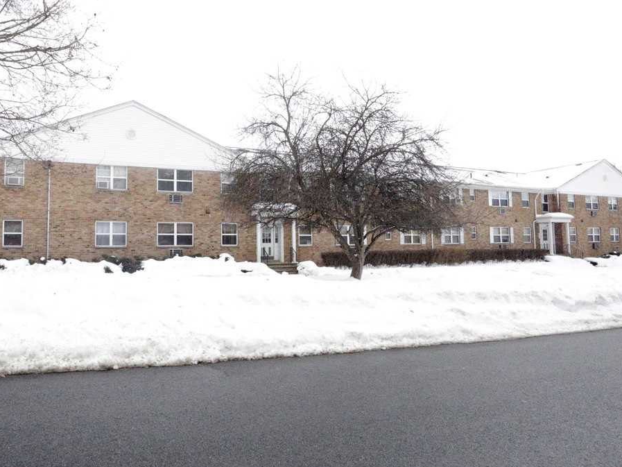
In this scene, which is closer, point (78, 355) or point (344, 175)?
point (78, 355)

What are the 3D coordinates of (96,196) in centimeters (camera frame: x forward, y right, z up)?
(2168, -1004, 176)

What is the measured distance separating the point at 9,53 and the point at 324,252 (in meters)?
19.8

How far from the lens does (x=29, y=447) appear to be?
3.36 m

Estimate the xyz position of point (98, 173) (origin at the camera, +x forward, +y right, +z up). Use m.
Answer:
(21.87, -10.03, 2.86)

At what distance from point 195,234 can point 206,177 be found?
3.00 metres

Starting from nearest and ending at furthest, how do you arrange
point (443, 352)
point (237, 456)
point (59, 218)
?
point (237, 456)
point (443, 352)
point (59, 218)

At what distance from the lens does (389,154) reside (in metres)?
13.4

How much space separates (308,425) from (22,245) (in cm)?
2066

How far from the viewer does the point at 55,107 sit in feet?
27.4

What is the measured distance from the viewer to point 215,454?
3.34 metres

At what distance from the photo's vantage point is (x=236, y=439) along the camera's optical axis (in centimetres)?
364

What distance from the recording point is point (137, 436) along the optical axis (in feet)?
11.9

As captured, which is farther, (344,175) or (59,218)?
(59,218)

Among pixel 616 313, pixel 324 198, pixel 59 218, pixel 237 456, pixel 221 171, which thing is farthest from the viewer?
pixel 59 218

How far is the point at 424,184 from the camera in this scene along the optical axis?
1347 centimetres

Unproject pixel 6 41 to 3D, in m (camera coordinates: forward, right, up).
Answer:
(7.66, -5.10, 3.21)

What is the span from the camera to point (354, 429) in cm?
391

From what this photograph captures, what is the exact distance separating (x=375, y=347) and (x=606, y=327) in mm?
5371

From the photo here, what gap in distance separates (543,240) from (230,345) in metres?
35.2

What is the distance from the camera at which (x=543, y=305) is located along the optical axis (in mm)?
10366

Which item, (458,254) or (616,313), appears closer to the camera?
(616,313)

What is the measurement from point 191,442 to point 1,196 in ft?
69.4
